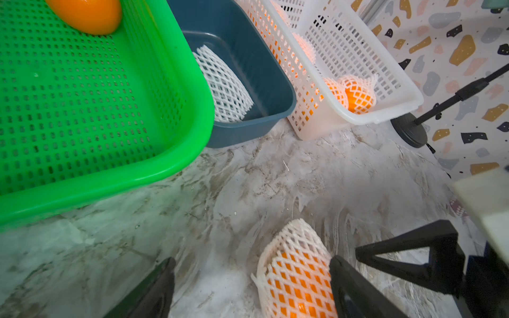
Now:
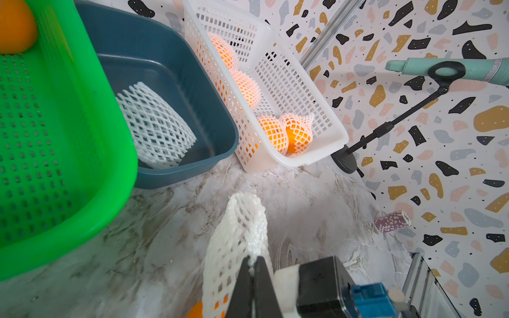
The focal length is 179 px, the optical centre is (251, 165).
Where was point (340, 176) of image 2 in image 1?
[405, 149]
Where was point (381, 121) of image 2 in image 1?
[466, 81]
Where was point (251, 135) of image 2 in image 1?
[311, 93]
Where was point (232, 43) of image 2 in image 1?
[283, 7]
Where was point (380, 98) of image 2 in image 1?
[467, 53]
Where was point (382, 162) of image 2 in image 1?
[463, 134]
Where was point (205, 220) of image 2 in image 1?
[263, 181]
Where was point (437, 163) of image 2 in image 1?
out of view
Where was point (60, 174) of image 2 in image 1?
[146, 132]
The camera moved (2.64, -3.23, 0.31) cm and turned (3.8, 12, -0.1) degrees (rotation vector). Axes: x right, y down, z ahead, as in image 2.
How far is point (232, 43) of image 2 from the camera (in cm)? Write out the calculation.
Same point in image 1: (283, 7)
Lens distortion: small, but non-square pixels can throw off triangulation
Estimated depth ≈ 41.5 cm
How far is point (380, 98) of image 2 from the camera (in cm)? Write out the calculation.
Same point in image 1: (467, 53)
Lens distortion: small, but non-square pixels can throw off triangulation
Estimated depth ≈ 55.2 cm
